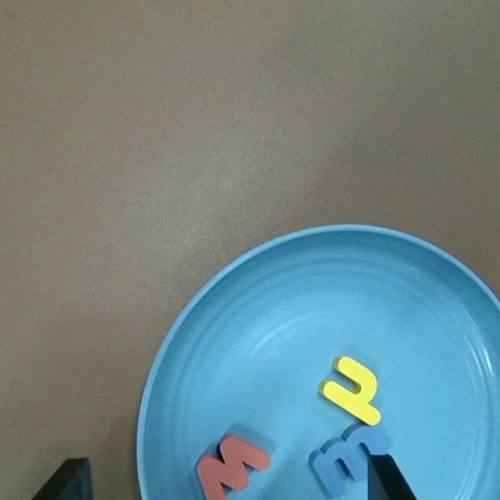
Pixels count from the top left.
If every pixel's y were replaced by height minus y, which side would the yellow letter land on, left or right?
right
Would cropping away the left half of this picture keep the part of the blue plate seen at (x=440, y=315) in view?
yes
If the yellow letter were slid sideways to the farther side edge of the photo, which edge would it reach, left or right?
left
